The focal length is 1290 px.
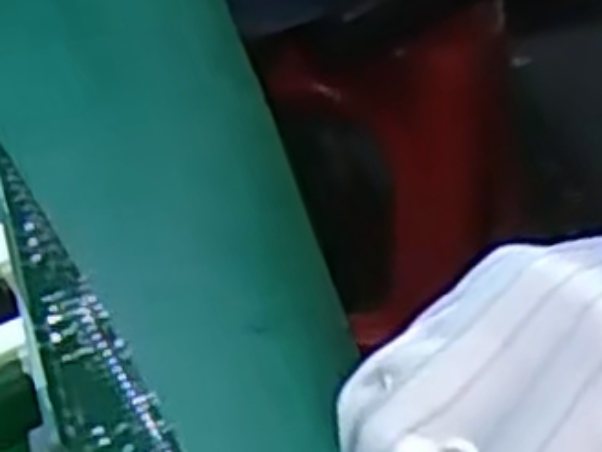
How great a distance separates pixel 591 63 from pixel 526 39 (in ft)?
0.370

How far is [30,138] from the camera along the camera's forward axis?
429mm

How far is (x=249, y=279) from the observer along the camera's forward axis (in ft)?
1.226

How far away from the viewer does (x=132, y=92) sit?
1.496 ft

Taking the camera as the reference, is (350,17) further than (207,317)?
Yes

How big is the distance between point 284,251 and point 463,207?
74.6cm

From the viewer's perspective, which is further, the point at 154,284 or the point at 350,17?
the point at 350,17

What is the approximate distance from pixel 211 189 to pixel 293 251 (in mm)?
37

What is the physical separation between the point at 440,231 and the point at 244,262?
745 mm

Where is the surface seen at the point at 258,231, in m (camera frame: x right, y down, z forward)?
(-0.013, 0.002, 0.391)

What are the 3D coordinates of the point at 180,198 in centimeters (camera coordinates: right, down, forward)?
(-3.8, -0.9, 40.5)

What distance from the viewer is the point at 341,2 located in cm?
93.7

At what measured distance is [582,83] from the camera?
170.1 cm

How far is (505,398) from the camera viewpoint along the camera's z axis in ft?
0.838

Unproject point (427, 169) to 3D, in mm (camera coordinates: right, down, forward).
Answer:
(104, -48, 1084)

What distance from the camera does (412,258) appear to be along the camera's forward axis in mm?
1114

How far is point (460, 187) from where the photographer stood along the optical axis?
3.622 ft

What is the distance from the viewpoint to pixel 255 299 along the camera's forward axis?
36.8 cm

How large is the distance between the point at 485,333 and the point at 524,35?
1431 millimetres

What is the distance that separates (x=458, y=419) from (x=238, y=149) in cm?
18.3
